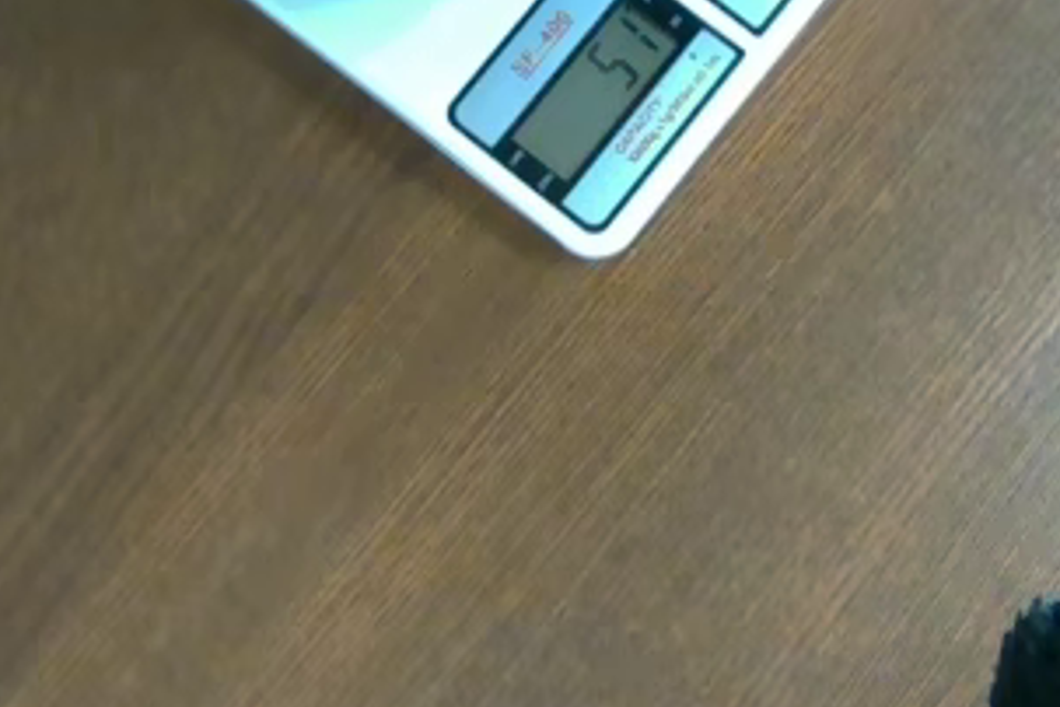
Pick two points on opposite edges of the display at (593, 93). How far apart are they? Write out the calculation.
True span ≈ 5.1 cm
Edges: (540, 159), (653, 21)
Apparent span = √((653 - 540)² + (159 - 21)²) = 178 px
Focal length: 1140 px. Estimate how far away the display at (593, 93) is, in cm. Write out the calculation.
Depth = focal length · true span / apparent span = 1140 · 5.1 / 178 = 32.7 cm
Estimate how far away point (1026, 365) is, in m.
0.309
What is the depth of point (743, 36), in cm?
32.2
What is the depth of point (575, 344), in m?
0.325
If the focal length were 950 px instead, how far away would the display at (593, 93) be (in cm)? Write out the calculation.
Depth = focal length · true span / apparent span = 950 · 5.1 / 178 = 27.2 cm
